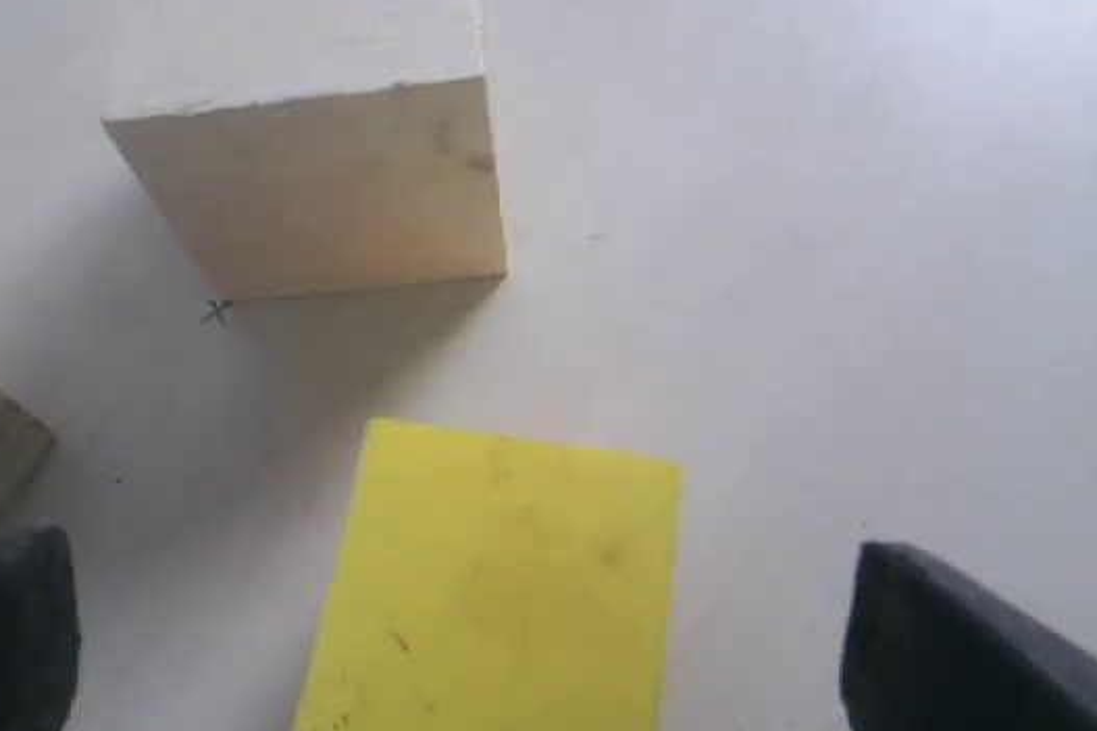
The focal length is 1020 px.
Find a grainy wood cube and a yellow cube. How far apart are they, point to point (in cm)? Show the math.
Grainy wood cube: pixel (296, 111), depth: about 21.2 cm
Yellow cube: pixel (492, 648), depth: about 16.7 cm
Offset in the image plane: about 10.5 cm
Depth offset = 21.2 - 16.7 = 4.5 cm
Distance = sqrt(offset in the image plane^2 + depth offset^2) = sqrt(10.5^2 + 4.5^2) = 11.4 cm
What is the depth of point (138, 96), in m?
0.211
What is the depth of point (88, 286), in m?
0.287
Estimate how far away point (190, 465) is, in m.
0.260
